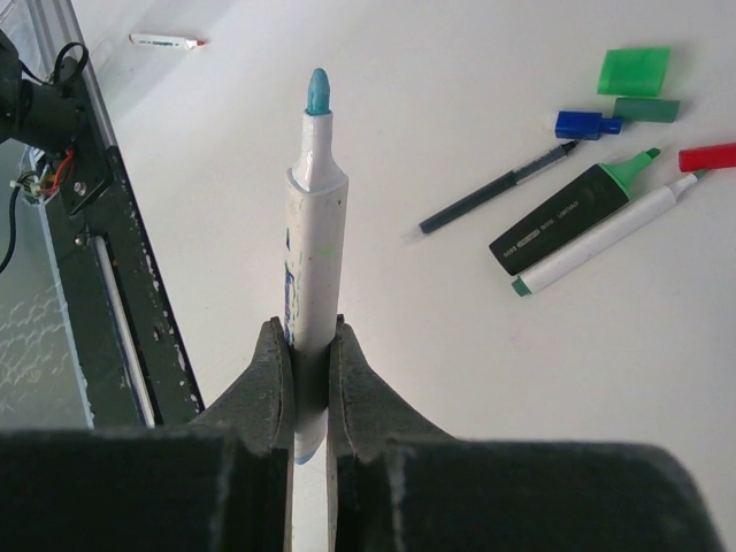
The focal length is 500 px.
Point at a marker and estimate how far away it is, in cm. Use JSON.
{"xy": [658, 200], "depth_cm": 25.7}
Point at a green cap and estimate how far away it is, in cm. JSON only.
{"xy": [635, 68], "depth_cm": 27.1}
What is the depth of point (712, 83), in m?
0.261
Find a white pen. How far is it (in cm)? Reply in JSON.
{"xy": [140, 39], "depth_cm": 51.7}
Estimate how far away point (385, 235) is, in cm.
34.2
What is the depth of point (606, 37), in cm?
29.2
